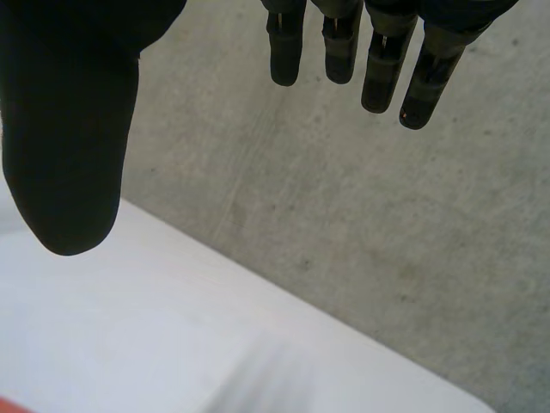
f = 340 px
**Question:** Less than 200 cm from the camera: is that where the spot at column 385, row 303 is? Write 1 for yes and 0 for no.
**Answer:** 1

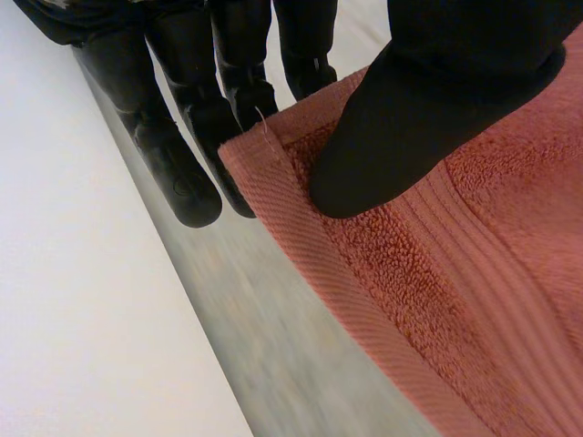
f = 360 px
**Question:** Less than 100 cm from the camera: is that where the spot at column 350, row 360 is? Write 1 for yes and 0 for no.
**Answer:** 1

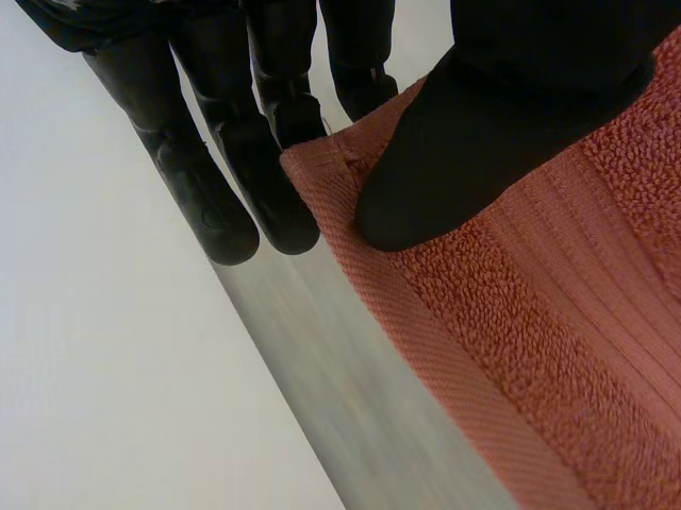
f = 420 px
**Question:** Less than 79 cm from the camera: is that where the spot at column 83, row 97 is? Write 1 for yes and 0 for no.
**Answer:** 1

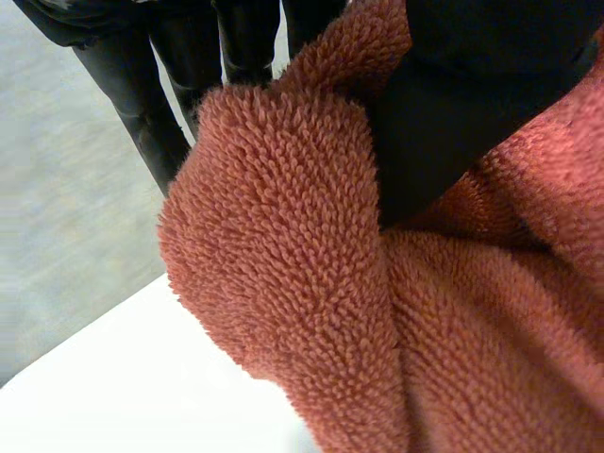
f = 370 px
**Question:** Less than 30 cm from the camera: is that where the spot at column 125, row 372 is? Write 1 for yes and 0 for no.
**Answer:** 0

